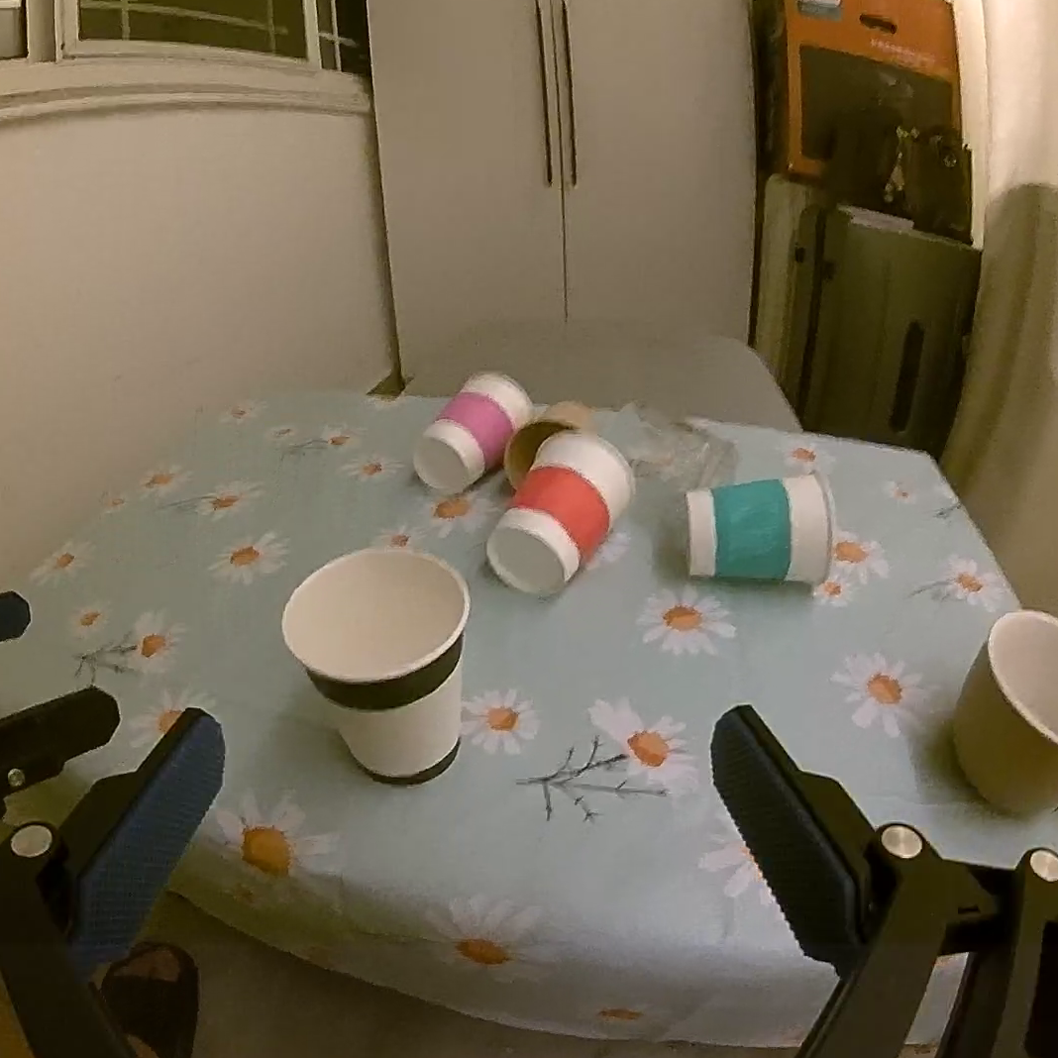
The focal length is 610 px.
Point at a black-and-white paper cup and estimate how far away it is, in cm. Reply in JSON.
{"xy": [373, 625], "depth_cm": 23.4}
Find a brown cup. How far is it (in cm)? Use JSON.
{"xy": [567, 415], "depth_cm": 44.4}
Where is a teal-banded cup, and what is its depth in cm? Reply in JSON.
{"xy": [759, 527], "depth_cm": 33.2}
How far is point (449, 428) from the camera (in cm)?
45.9
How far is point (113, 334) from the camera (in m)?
0.805
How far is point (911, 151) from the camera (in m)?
0.700
